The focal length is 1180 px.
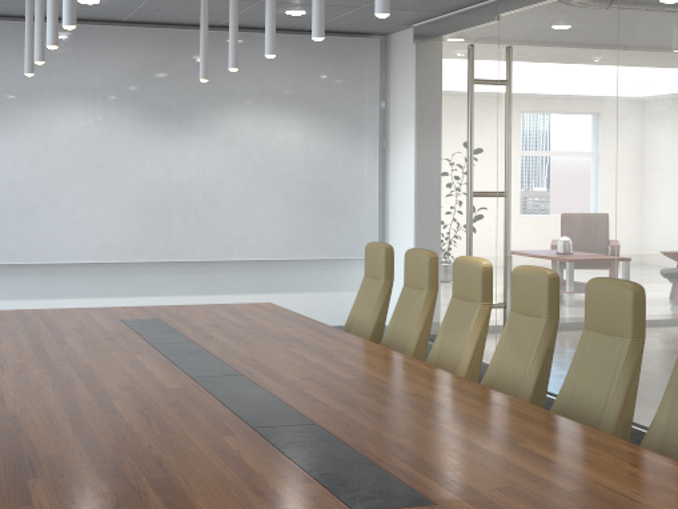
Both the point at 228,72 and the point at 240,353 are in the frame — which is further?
the point at 228,72

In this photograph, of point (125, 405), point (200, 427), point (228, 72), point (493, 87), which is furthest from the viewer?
point (228, 72)

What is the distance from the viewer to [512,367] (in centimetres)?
635

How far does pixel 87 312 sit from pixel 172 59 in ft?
15.2

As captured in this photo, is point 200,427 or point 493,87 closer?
point 200,427

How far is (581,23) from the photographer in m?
9.19

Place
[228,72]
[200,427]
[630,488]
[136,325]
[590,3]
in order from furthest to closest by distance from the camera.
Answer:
[228,72] → [590,3] → [136,325] → [200,427] → [630,488]

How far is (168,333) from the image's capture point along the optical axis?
7392mm

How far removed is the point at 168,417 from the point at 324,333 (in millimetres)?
2681

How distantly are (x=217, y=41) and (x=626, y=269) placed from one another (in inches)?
225

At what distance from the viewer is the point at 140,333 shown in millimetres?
7386

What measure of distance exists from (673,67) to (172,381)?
4327 mm

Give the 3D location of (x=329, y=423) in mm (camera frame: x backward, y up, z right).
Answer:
(-4746, -670, -37)

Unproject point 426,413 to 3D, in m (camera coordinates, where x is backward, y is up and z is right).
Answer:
(-4.94, -0.66, 0.37)

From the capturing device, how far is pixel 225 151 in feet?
41.7

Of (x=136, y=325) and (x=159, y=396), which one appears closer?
(x=159, y=396)

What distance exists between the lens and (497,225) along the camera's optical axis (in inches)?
420

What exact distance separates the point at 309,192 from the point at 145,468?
30.0ft

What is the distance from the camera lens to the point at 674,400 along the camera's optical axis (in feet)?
16.4

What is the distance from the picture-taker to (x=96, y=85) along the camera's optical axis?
12222mm

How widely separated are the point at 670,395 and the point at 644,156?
372 cm

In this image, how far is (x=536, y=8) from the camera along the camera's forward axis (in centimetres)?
990

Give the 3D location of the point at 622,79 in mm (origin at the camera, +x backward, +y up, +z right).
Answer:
(-8649, 1292, 2092)
